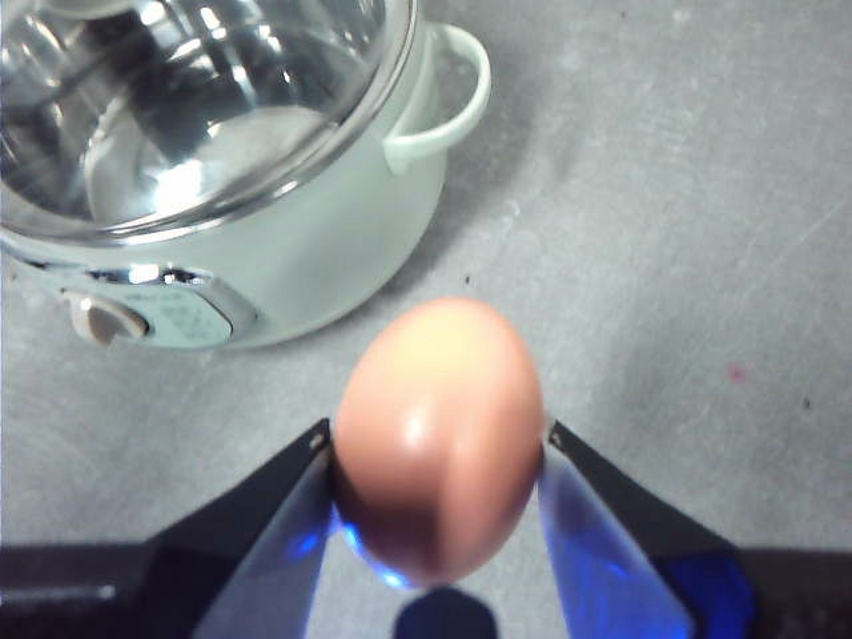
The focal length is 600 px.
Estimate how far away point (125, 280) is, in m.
0.256
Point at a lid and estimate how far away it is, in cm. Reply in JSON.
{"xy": [157, 119], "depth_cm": 39.4}
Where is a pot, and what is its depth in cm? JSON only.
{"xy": [288, 163], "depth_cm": 24.4}
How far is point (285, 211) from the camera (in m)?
0.250
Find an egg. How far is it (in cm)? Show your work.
Pixel: (439, 425)
Edge pixels: (432, 585), (443, 300)
Apparent span = sqrt((443 - 432)^2 + (585 - 300)^2) = 285 px
Real span ≈ 5.4 cm
Depth = focal length * real span / apparent span = 600 * 5.4 / 285 = 11.4 cm
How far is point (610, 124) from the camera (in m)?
0.406
